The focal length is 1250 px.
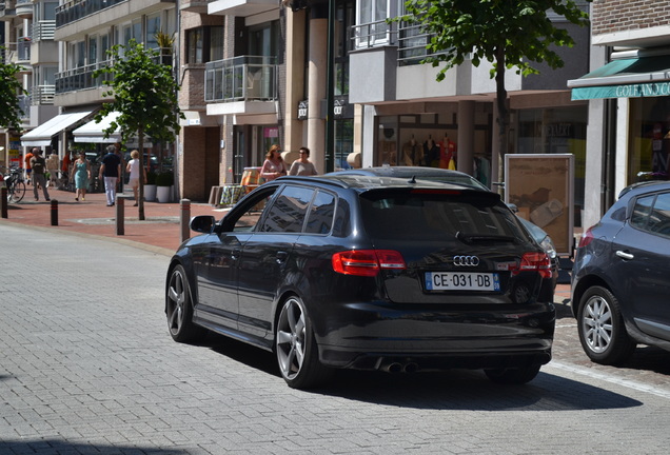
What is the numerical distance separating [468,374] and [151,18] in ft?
147

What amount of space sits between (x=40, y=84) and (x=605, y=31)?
59369 mm

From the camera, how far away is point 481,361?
8055 mm

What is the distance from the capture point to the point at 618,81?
778 inches

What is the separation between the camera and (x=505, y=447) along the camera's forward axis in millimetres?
6664

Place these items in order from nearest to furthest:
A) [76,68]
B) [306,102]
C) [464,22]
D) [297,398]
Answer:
[297,398] → [464,22] → [306,102] → [76,68]

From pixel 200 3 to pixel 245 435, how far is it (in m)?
38.6

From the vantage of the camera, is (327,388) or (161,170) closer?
(327,388)

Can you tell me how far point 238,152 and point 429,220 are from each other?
118ft

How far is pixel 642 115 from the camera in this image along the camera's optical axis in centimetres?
2284

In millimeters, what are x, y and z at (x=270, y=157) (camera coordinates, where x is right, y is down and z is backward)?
(-1500, -1622, -28859)

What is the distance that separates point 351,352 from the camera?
308 inches

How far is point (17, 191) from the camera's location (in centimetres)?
4191

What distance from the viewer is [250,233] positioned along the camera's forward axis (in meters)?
9.41

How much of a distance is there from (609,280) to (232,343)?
320 centimetres

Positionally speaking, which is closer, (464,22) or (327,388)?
(327,388)

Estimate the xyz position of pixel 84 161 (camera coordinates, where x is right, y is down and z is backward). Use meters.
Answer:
(-9.07, -2.39, -45.19)

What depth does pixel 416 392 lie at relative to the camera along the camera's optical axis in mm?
8422

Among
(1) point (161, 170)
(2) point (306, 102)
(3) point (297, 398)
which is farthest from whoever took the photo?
(1) point (161, 170)

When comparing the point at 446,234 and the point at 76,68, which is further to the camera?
the point at 76,68

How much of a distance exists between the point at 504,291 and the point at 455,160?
22239 mm

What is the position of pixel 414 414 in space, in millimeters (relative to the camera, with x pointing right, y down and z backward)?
(484, 1137, -7578)

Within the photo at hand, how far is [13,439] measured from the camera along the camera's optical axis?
651 cm
